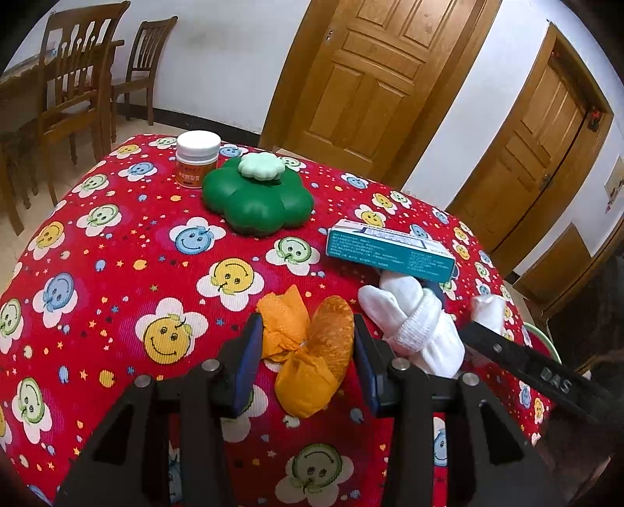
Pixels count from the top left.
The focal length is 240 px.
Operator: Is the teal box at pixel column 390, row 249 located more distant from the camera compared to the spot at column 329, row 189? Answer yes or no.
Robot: no
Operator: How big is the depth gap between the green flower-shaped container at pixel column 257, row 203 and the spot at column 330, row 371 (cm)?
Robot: about 7.3 centimetres
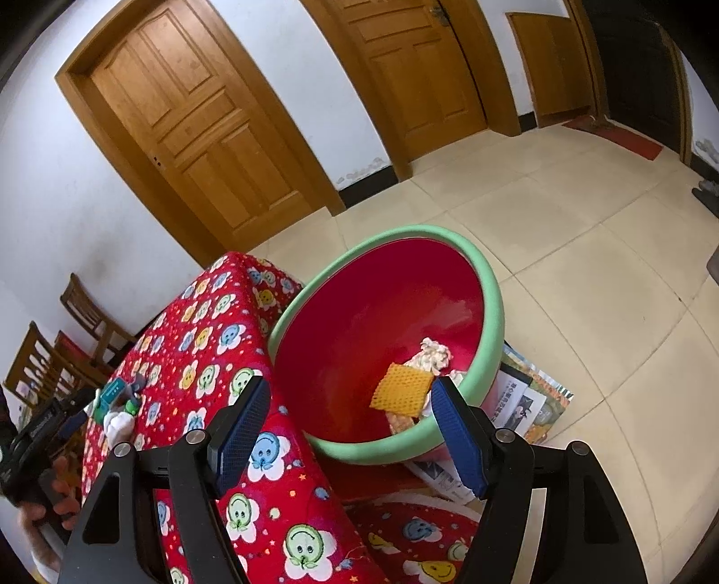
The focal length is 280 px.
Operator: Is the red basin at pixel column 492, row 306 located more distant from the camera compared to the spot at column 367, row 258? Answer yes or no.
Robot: no
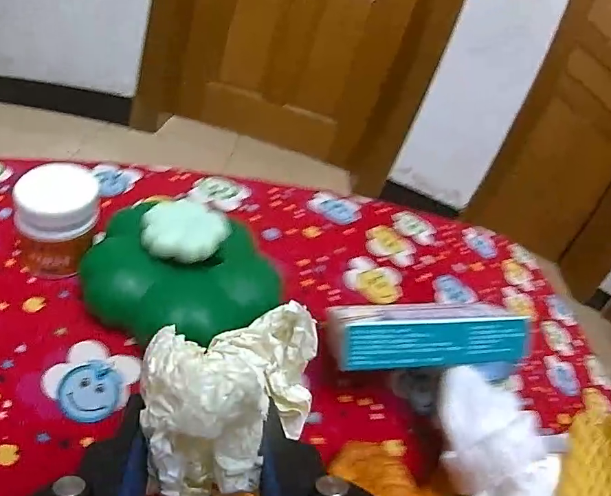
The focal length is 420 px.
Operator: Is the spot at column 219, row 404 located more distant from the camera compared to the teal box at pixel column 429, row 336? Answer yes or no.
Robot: no
